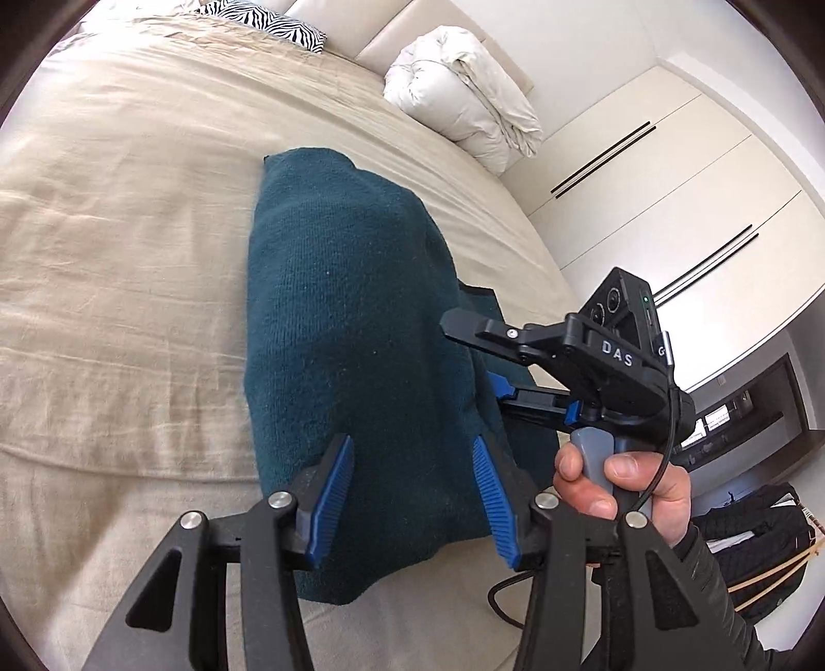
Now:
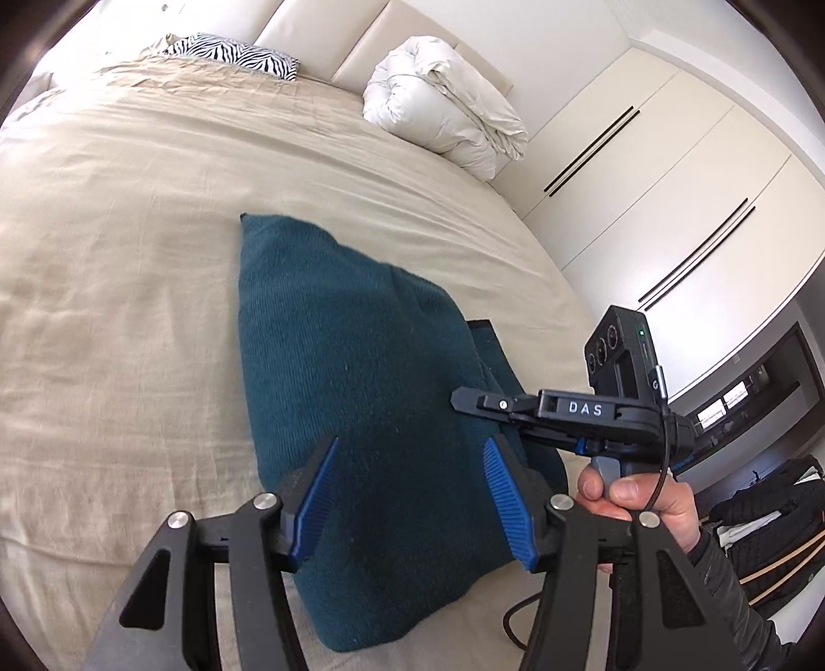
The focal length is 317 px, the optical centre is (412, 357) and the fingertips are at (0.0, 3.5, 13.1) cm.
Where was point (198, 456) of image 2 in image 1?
[202, 364]
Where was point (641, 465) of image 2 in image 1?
[636, 442]
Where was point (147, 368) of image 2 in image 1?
[161, 275]
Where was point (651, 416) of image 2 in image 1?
[661, 380]
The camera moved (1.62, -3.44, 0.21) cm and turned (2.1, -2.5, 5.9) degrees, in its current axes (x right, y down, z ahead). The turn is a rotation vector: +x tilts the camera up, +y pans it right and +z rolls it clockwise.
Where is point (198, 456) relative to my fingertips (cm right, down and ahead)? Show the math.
In image 1: (202, 364)
Lens distortion: too large to triangulate
Depth by eye ≈ 13.8 cm
Right of the camera ≈ -11.7 cm
Down from the camera ≈ 5.4 cm
Offset = (right, down, depth) - fingertips = (-11.7, 5.4, 13.8) - (0.0, 3.5, 13.1) = (-11.7, 1.9, 0.7) cm
Is that point where the fingertips would close? no
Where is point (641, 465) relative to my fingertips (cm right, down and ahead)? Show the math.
In image 1: (636, 442)
Lens distortion: too large to triangulate
Depth by eye ≈ 18.1 cm
Right of the camera ≈ 17.1 cm
Down from the camera ≈ 8.0 cm
Offset = (right, down, depth) - fingertips = (17.1, 8.0, 18.1) - (0.0, 3.5, 13.1) = (17.1, 4.5, 5.0) cm
Is that point where the fingertips would close? no
